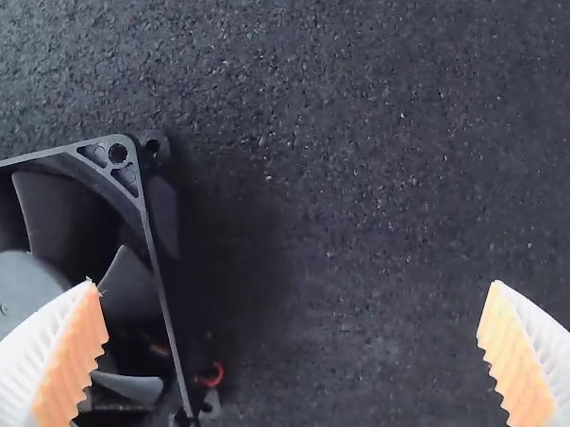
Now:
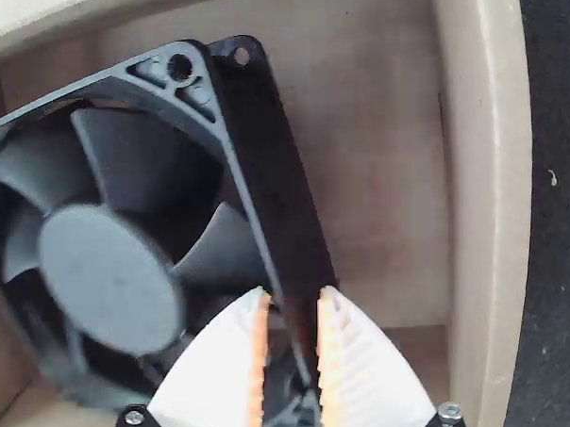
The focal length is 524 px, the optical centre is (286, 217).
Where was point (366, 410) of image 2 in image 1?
out of view
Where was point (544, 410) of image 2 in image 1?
out of view
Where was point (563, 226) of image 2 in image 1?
out of view
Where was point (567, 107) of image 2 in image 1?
out of view
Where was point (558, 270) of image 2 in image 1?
out of view
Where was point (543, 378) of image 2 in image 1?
out of view
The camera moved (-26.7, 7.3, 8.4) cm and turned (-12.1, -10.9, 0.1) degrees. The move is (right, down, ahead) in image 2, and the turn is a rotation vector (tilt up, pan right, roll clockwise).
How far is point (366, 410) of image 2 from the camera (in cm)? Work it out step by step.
In image 1: out of view, so can't triangulate
Estimated depth ≈ 10.5 cm
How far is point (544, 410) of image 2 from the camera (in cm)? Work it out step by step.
In image 1: out of view, so can't triangulate
Estimated depth ≈ 18.6 cm
